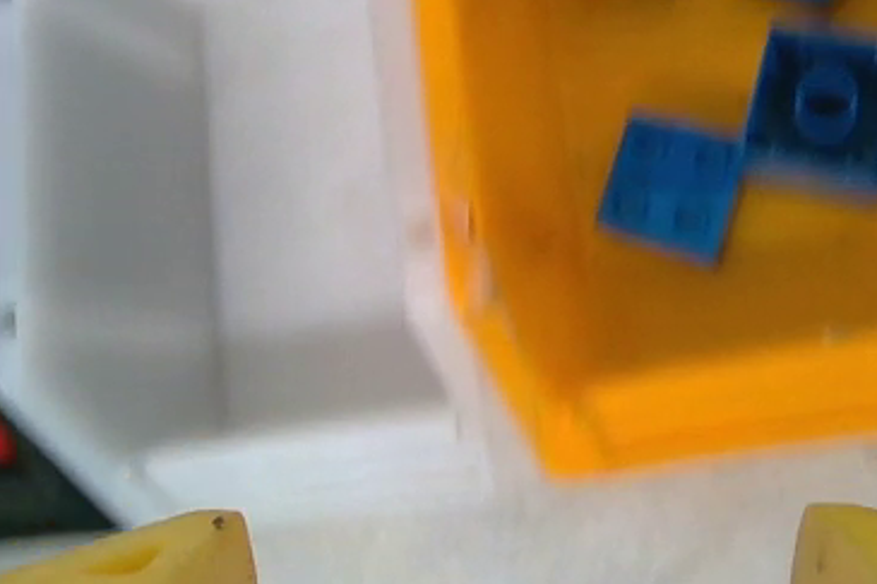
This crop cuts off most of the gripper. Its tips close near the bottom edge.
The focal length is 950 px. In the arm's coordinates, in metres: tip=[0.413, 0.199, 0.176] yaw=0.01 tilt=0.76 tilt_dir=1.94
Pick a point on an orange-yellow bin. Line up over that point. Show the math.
Orange-yellow bin: pixel (577, 54)
Going straight down, the gripper lands at: (717, 480)
Error right in the image ≈ -0.032 m
Error up in the image ≈ 0.118 m
Image right, in the arm's axes = (cos(yaw), sin(yaw)) = (cos(0.01), sin(0.01)) = (1.000, 0.010)
Image up, in the arm's axes = (-sin(yaw), cos(yaw)) = (-0.010, 1.000)
Move = error right × image right + error up × image up = -0.032 × (1.000, 0.010) + 0.118 × (-0.010, 1.000) = (-0.033, 0.118) m
Target = tip + move = (0.413, 0.199) + (-0.033, 0.118) = (0.380, 0.317) m
Length of the move = √((-0.033)² + 0.118²) = 0.123 m
Lined up before the move (within 0.02 m)? 0.123 ≥ 0.02, so no
